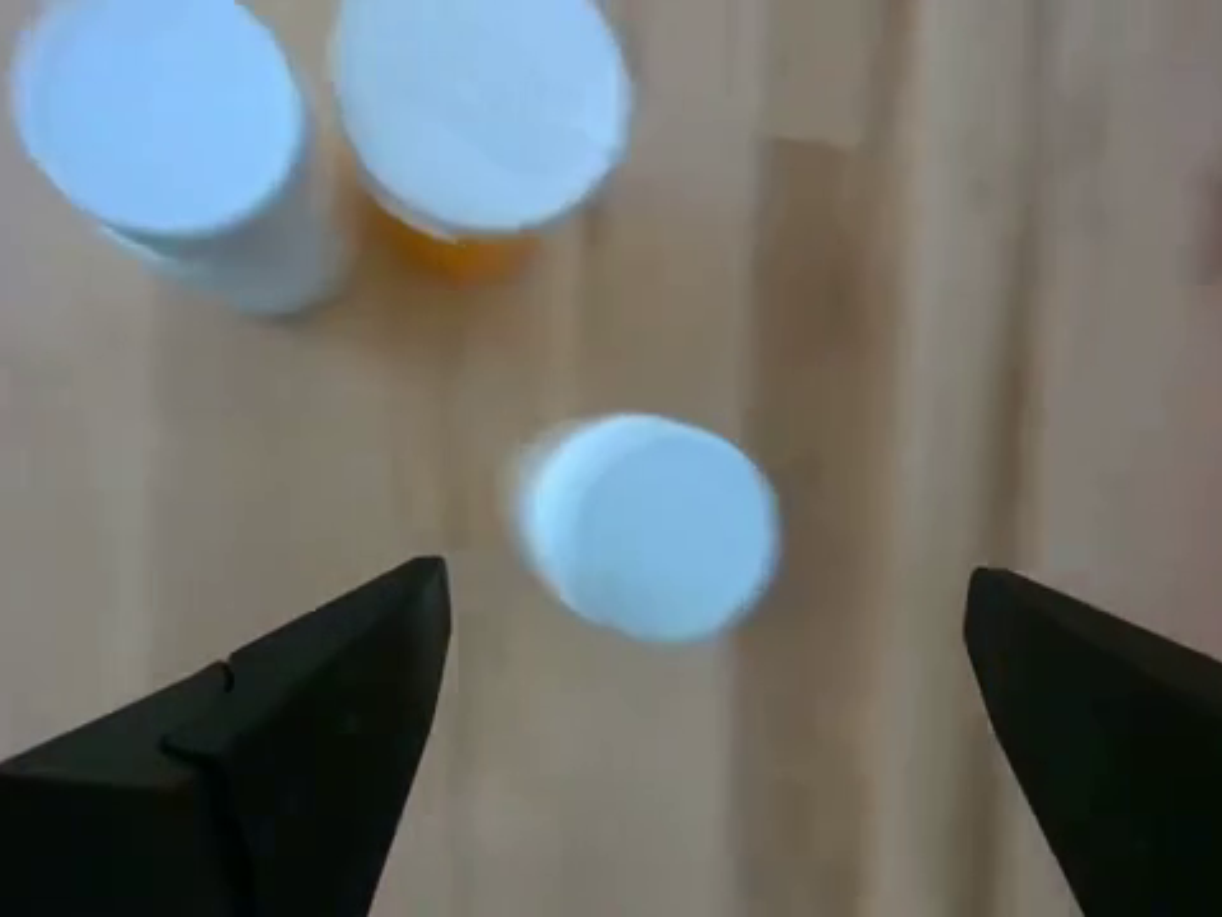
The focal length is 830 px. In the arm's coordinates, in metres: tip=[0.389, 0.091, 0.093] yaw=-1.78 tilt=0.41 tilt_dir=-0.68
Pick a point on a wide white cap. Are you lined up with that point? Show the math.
Wide white cap: at (151, 85)
Where the gripper would land: (681, 585)
Error right in the image: about -0.076 m
Error up in the image: about 0.071 m
Image right, in the arm's axes = (cos(yaw), sin(yaw)) = (cos(-1.78), sin(-1.78)) = (-0.208, -0.978)
Image up, in the arm's axes = (-sin(yaw), cos(yaw)) = (0.978, -0.208)
Move = error right * image right + error up * image up = -0.076 * (-0.208, -0.978) + 0.071 * (0.978, -0.208) = (0.085, 0.060) m
Goal = tip + move = (0.389, 0.091) + (0.085, 0.060) = (0.474, 0.151) m
Length of the move = sqrt(0.085^2 + 0.060^2) = 0.104 m
Lined up (within 0.02 m)? 0.104 >= 0.02, so no
